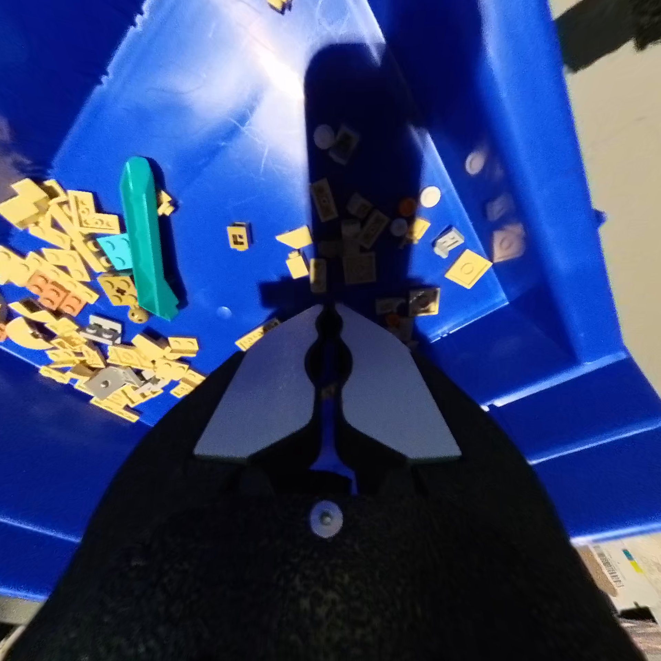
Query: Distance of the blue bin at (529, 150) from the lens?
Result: 7.0cm.
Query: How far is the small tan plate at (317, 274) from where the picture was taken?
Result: 13.9cm.
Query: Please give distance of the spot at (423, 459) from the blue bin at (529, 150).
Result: 8.0cm.
